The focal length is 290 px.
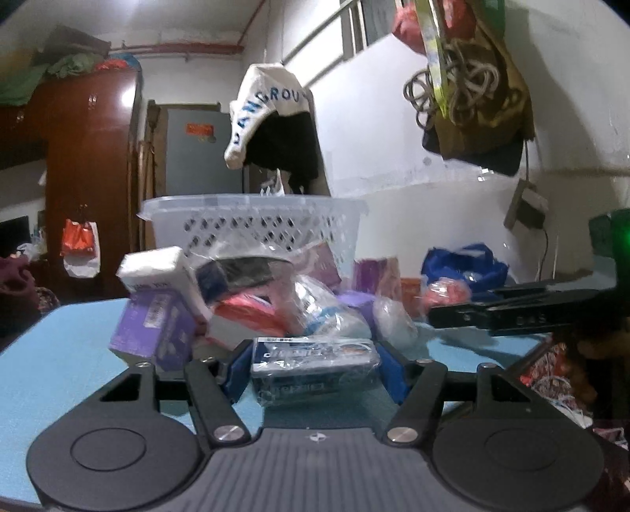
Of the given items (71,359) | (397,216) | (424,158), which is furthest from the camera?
(397,216)

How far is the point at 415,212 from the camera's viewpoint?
941 millimetres

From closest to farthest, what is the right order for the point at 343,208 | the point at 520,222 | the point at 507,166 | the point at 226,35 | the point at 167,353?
the point at 167,353 → the point at 343,208 → the point at 507,166 → the point at 520,222 → the point at 226,35

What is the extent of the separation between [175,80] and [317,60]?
6.525ft

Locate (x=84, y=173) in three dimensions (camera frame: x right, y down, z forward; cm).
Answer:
(-184.2, -84.7, 168.0)

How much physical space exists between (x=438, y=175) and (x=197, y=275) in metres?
0.863

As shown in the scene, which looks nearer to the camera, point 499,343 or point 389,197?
point 499,343

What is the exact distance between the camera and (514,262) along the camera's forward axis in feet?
2.060

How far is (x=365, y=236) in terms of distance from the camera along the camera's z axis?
1.201 metres

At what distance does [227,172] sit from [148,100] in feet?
4.037

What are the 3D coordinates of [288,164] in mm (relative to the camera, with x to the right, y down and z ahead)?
(-128, -559, 1345)

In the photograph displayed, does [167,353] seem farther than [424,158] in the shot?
No

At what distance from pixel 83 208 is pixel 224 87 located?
1.924 meters

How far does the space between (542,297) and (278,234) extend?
0.266 meters

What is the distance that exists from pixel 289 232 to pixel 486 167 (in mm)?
524

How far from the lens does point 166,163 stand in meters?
2.285

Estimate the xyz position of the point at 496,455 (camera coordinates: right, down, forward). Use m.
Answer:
(0.040, 0.038, 0.046)

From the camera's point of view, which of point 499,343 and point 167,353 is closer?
point 167,353

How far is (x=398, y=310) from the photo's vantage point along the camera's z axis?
0.207 metres

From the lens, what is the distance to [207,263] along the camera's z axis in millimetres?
175

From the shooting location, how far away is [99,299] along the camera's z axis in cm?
188.7

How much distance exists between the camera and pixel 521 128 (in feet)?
1.405

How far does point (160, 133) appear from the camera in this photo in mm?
2280
